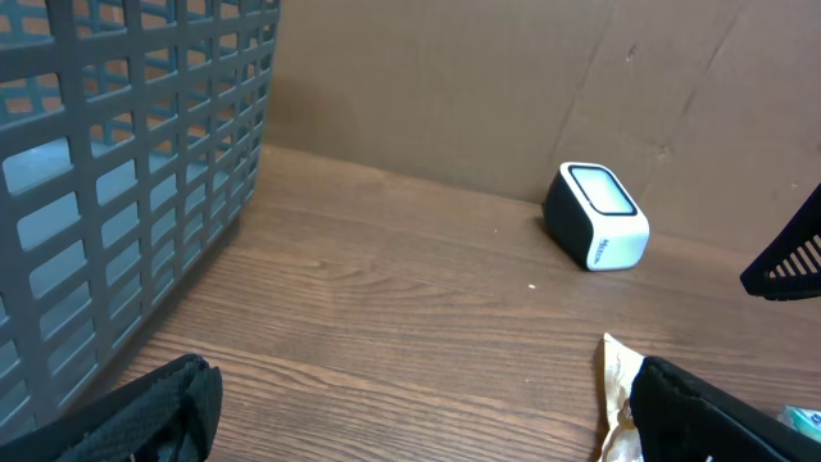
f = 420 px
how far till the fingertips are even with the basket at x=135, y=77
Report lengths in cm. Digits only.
11.8
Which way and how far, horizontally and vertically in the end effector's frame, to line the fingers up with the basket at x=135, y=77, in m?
left 0.119, then up 0.054
